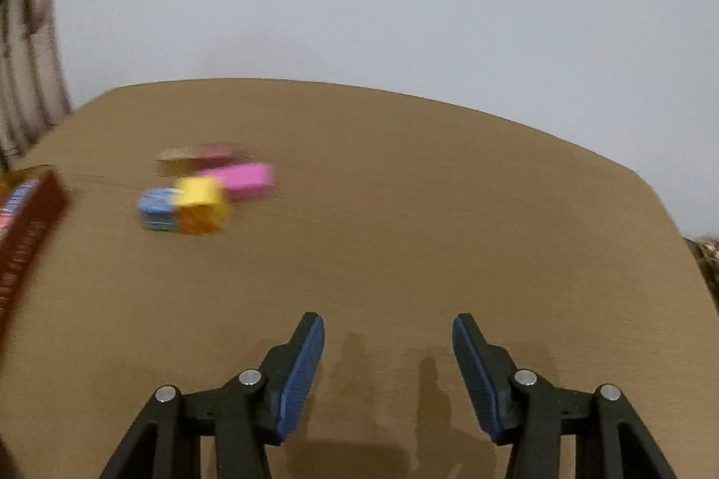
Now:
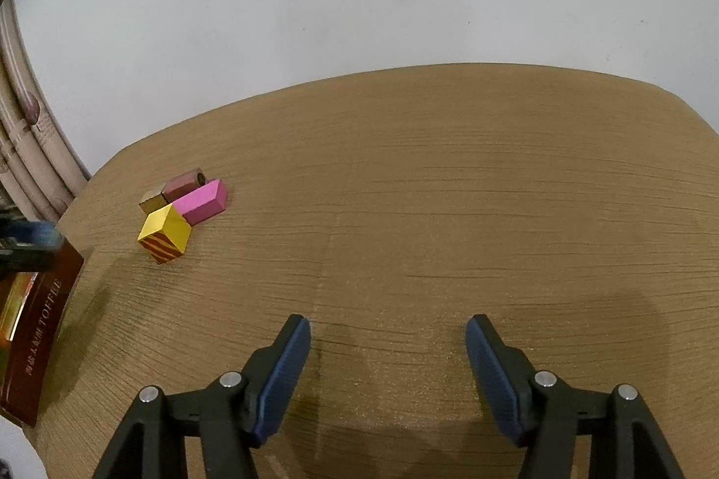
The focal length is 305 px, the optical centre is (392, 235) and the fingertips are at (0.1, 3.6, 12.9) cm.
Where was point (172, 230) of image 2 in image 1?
[215, 208]
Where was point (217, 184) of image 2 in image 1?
[269, 171]
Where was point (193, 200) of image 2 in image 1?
[239, 177]
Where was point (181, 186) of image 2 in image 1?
[217, 156]
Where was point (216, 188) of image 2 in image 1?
[269, 174]
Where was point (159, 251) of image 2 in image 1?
[189, 223]
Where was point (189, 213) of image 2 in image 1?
[234, 190]
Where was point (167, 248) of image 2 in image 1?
[200, 222]
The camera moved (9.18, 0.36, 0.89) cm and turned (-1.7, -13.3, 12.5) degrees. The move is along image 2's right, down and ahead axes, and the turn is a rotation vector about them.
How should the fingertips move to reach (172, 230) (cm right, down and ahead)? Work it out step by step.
Same point in image 1: (215, 208)
Lens distortion: too large to triangulate
Depth by eye ≈ 18.8 cm
Right of the camera ≈ -16.8 cm
Down from the camera ≈ -0.4 cm
From the fingertips = (right, down, depth) - fingertips = (-16.8, -0.4, 18.8) - (0.1, 3.6, 12.9) = (-16.9, -4.0, 5.9) cm
Between the fingers? no
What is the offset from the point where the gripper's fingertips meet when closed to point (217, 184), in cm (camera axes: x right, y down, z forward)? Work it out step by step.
Same point in image 1: (269, 171)
Lens distortion: too large to triangulate
Depth by eye ≈ 21.6 cm
Right of the camera ≈ -14.3 cm
Down from the camera ≈ -4.2 cm
From the fingertips = (right, down, depth) - fingertips = (-14.3, -4.2, 21.6) - (0.1, 3.6, 12.9) = (-14.4, -7.8, 8.7) cm
Between the fingers? no
